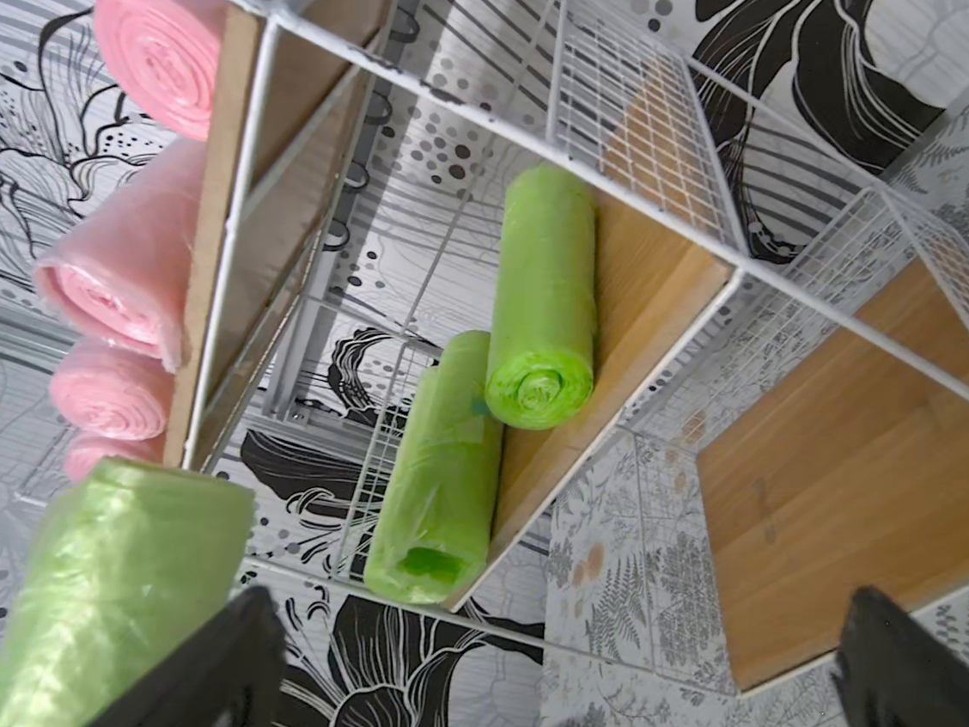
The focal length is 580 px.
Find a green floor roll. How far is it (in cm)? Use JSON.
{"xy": [542, 362], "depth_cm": 23.7}
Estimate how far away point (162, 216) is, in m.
0.220
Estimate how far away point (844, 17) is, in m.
0.445
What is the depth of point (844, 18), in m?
0.445
